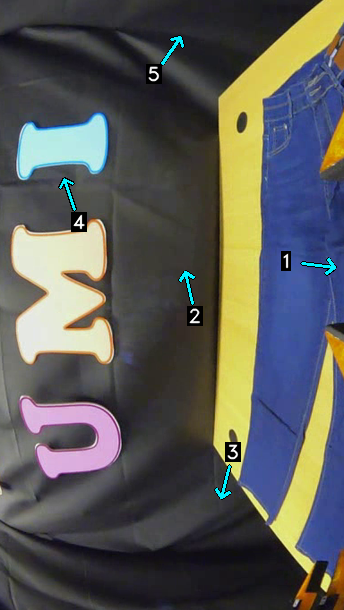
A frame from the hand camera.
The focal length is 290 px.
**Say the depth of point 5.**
That's 63.7 centimeters.

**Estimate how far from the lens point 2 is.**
79.1 centimeters or so.

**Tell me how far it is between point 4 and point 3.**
That's roughly 125.8 centimeters.

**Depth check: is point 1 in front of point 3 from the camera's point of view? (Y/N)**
Y

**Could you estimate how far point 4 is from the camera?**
66.4 centimeters.

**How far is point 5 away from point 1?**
That's roughly 89.9 centimeters.

